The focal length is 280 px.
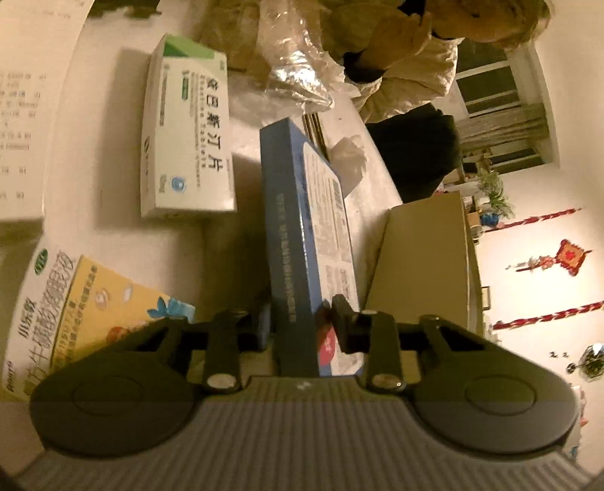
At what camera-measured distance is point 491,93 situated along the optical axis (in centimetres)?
337.5

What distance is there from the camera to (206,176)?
0.447 ft

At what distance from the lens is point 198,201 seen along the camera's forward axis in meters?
0.130

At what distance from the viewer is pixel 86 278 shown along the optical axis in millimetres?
81

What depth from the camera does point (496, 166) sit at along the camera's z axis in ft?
11.926

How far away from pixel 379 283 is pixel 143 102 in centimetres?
27.8

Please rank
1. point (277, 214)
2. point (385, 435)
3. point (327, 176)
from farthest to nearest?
point (327, 176) → point (277, 214) → point (385, 435)

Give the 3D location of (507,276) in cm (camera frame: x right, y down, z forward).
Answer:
(204.0, 42.9, 228.2)

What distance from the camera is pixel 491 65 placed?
307.8 cm

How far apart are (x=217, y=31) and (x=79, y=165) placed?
140 mm

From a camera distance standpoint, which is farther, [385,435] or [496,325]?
[496,325]

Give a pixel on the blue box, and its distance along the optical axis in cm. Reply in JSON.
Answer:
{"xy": [298, 234], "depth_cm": 13.1}

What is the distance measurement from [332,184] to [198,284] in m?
0.114

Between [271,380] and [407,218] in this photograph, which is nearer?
[271,380]

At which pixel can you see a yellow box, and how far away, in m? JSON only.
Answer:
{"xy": [87, 306], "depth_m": 0.079}

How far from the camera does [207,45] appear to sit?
163mm

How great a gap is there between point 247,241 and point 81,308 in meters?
0.117

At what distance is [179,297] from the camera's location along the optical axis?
0.135 m

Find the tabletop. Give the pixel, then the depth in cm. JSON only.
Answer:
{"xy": [113, 234], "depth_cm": 11.2}

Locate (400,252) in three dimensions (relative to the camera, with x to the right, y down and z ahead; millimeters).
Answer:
(114, 22, 322)
